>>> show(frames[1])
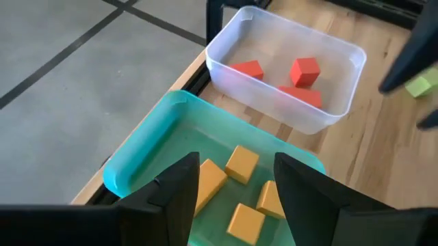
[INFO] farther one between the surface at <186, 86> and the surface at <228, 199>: surface at <186, 86>
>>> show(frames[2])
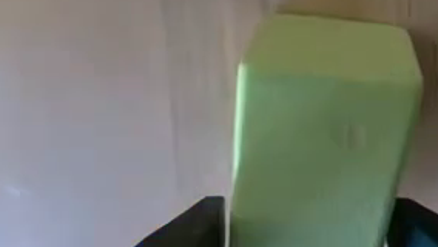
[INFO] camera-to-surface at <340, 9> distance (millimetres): 92
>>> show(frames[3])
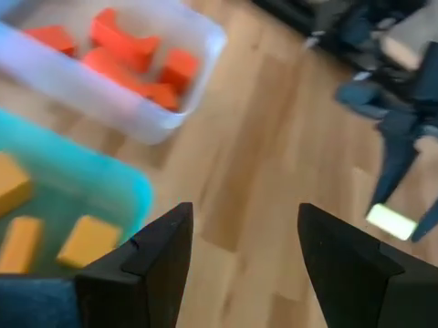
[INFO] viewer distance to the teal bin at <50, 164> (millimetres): 222
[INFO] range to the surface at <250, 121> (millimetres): 349
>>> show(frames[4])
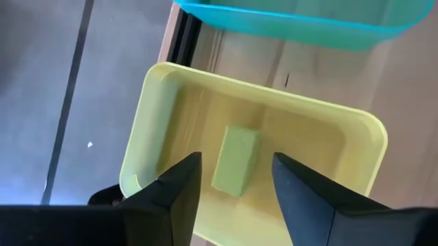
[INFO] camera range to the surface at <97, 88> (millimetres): 1383
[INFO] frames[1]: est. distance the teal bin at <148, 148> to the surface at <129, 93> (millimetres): 1210
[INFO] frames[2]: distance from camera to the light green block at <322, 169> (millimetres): 84
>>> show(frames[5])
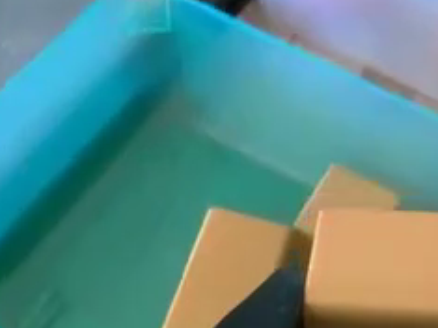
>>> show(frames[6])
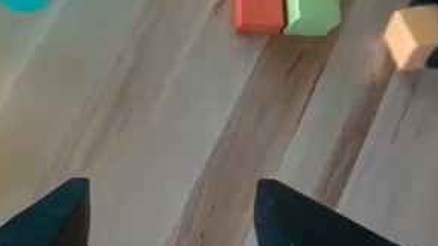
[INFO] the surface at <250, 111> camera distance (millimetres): 329
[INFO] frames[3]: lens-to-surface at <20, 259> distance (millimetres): 178
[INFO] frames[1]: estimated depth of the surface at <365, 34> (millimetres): 408
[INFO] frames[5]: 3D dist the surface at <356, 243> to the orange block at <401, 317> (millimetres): 18
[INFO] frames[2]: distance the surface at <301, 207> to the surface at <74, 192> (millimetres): 65
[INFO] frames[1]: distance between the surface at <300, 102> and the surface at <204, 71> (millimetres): 151
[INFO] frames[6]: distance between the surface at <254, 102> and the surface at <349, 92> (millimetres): 67
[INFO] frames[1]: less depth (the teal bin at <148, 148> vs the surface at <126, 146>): surface at <126, 146>
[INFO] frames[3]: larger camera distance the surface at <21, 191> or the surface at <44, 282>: surface at <21, 191>
